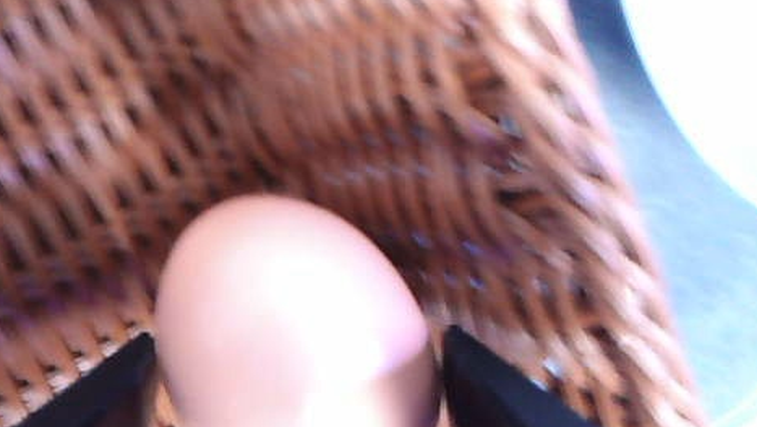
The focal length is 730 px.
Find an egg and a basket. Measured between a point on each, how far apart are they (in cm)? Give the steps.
Egg: pixel (297, 362), depth ≈ 10.3 cm
Basket: pixel (120, 5), depth ≈ 13.2 cm
Offset in the image plane ≈ 6.5 cm
Depth offset = 13.2 − 10.3 = 2.9 cm
Straight-line distance = √(offset in the image plane² + depth offset²) = √(6.5² + 2.9²) = 7.1 cm
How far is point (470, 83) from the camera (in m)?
0.10
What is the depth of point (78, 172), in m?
0.13
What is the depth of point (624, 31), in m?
0.18
